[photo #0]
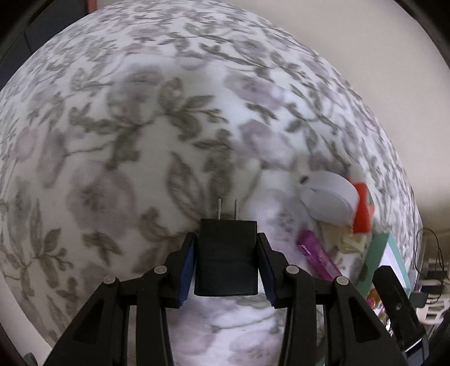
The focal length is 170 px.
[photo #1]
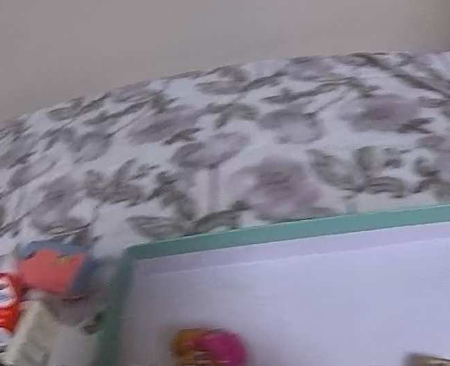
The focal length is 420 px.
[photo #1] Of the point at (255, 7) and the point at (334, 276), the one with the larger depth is the point at (255, 7).
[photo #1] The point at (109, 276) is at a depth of 301 mm.
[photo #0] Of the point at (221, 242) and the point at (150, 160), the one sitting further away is the point at (150, 160).
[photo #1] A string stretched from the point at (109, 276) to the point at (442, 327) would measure 232 mm.
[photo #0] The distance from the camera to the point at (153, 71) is 145 mm.
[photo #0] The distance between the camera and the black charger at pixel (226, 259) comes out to 99 mm.
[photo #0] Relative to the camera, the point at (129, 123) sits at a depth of 130 mm.
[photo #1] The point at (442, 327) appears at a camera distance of 210 mm.
